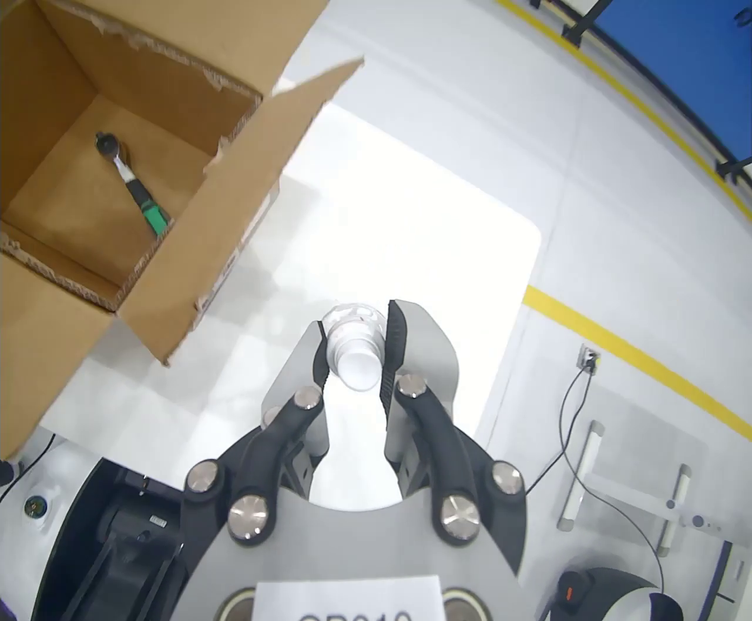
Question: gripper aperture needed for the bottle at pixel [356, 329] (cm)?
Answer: 2.3 centimetres

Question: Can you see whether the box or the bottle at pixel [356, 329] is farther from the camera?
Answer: the box

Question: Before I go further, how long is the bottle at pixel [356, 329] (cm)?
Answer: 3.5 centimetres

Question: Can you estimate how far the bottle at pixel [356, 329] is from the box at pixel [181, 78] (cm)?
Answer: 34.2 centimetres

